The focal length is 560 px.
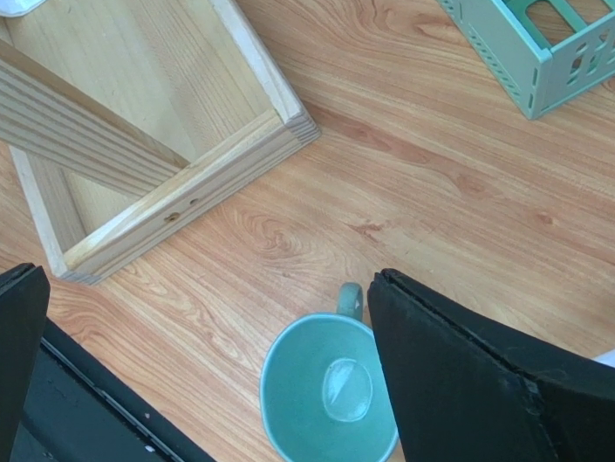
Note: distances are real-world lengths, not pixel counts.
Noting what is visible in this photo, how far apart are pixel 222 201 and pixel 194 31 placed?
16.4 centimetres

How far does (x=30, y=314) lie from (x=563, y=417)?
0.112m

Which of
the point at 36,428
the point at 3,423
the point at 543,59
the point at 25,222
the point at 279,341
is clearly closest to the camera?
the point at 3,423

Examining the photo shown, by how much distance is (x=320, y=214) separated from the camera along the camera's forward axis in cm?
43.1

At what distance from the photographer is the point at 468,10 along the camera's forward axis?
384mm

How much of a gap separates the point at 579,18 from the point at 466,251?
17.2cm

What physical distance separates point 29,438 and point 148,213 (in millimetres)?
234

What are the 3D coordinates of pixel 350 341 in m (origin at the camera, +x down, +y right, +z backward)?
(0.071, 0.026, -0.376)

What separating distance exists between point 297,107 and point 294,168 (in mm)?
62

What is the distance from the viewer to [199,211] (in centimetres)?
44.7

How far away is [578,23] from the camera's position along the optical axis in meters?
0.405

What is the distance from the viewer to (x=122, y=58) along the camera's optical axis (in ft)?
1.670

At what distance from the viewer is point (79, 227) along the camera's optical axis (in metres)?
0.472

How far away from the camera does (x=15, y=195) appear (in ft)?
1.710

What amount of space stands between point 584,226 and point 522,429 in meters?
0.332

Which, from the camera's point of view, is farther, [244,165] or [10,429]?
[244,165]

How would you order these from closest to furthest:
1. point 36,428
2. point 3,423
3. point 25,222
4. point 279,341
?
1. point 3,423
2. point 279,341
3. point 36,428
4. point 25,222

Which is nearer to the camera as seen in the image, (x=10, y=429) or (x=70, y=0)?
(x=10, y=429)

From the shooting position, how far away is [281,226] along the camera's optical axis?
0.438 m

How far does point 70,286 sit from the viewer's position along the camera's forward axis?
18.99 inches

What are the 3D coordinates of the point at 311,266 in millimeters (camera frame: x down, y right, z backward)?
(26, 1, -426)

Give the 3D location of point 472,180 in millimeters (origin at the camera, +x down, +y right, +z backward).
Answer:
(-35, 109, -406)

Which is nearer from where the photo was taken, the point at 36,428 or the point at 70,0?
the point at 36,428
